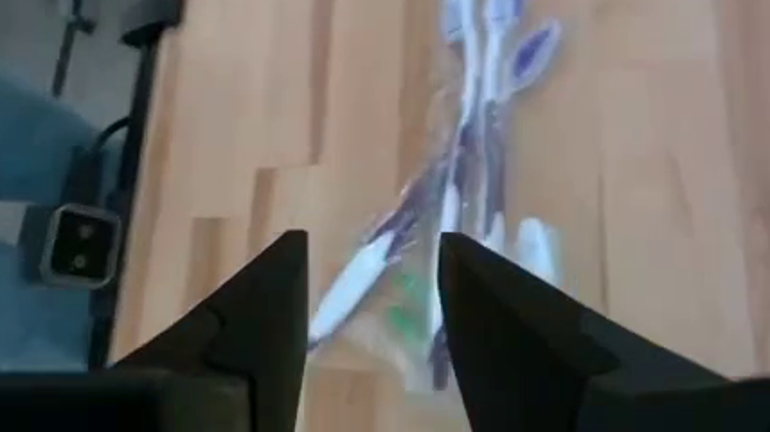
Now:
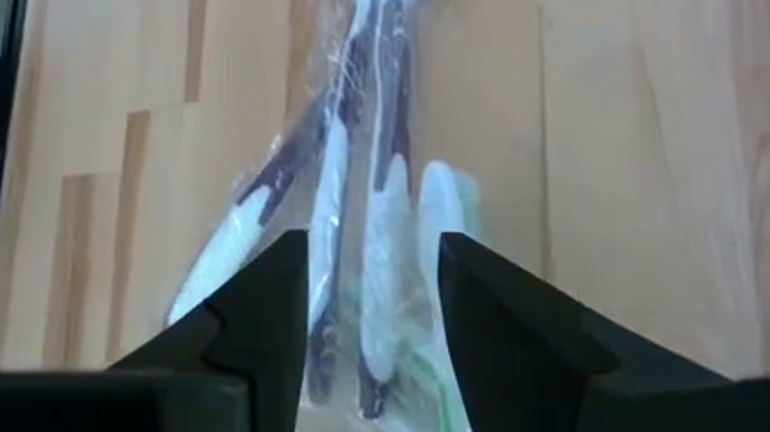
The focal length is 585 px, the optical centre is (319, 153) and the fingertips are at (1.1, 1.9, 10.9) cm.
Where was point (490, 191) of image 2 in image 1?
[566, 242]
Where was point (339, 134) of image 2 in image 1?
[453, 194]
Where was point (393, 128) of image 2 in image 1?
[495, 193]
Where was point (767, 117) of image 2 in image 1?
[755, 199]
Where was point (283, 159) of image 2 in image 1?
[405, 211]
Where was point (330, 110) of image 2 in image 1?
[445, 176]
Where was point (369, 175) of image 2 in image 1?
[478, 226]
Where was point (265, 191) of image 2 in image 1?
[390, 235]
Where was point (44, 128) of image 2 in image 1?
[173, 178]
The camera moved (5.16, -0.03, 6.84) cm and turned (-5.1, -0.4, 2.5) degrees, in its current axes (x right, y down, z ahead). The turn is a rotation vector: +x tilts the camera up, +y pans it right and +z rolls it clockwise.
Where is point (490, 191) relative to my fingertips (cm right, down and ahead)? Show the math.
Same point in image 1: (566, 242)
Lens distortion: small
With the camera's turn undone = (566, 242) rotated by (5.1, 0.4, -2.5) degrees = (571, 179)
Parallax in x = 571 - 490 = 81 px
Pixels from centre = 571 - 319 = 252 px
Depth = (focal length × move right - pixels from centre × move ahead) / parallax = (585 × 5.16 - 252 × 6.84) / 81 = (3018.6 - 1723.68) / 81 = 1294.92 / 81 = 16.0 cm
Right of the camera = (x - centre x) × depth / focal length = (490 - 319) × 16.0 / 585 = 4.7 cm
Down from the camera = (y - centre y) × depth / focal length = (191 - 153) × 16.0 / 585 = 1.0 cm
From the fingertips = (right, down, depth) - fingertips = (4.7, 1.0, 16.0) - (1.1, 1.9, 10.9) = (3.6, -0.9, 5.1) cm
Between the fingers? no
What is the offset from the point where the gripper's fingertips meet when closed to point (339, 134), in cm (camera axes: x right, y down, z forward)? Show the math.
Same point in image 1: (453, 194)
Lens distortion: small
With the camera's turn undone = (453, 194) rotated by (5.1, 0.4, -2.5) degrees = (458, 136)
Parallax in x = 458 - 339 = 119 px
Pixels from centre = 458 - 319 = 139 px
Depth = (focal length × move right - pixels from centre × move ahead) / parallax = (585 × 5.16 - 139 × 6.84) / 119 = (3018.6 - 950.76) / 119 = 2067.84 / 119 = 17.4 cm
Right of the camera = (x - centre x) × depth / focal length = (339 - 319) × 17.4 / 585 = 0.6 cm
Down from the camera = (y - centre y) × depth / focal length = (134 - 153) × 17.4 / 585 = -0.6 cm
From the fingertips = (right, down, depth) - fingertips = (0.6, -0.6, 17.4) - (1.1, 1.9, 10.9) = (-0.5, -2.5, 6.5) cm
Between the fingers? no
